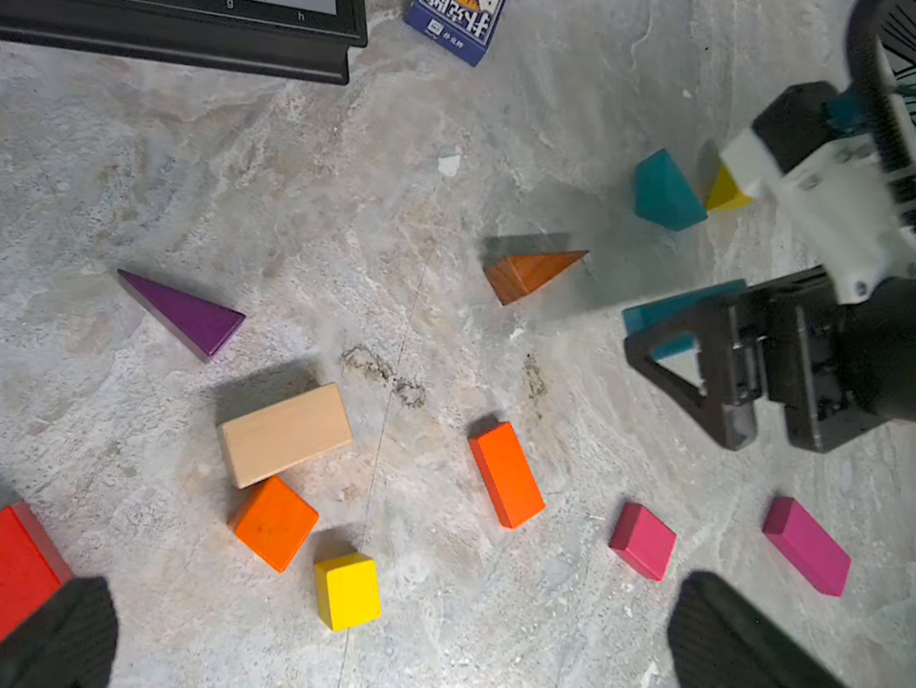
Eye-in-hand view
When adding a border on one side to centre the beige cuboid at (285, 433), which side gets the border, right or left?
=> left
If a robot told to pick up whichever of the purple wedge or the orange cuboid at (505, 474) is on the right grabbed the wrong one, which did it grab?
=> the purple wedge
If a robot correctly reported which side of the purple wedge the yellow cube at (348, 589) is on, what did it report, left or right?
=> right
Sweeping sideways from the photo's centre, which direction gets you to the orange cube at (274, 523) before you hit the edge, left or right?
=> left
Mirror the photo across its vertical centre line. From the red cuboid at (3, 568), which way is the orange cube at (274, 523) now, right or left?
=> left
To keep clear of the orange cuboid at (505, 474), should the operator jog the gripper to the right or left, as seen in the camera image?
=> left
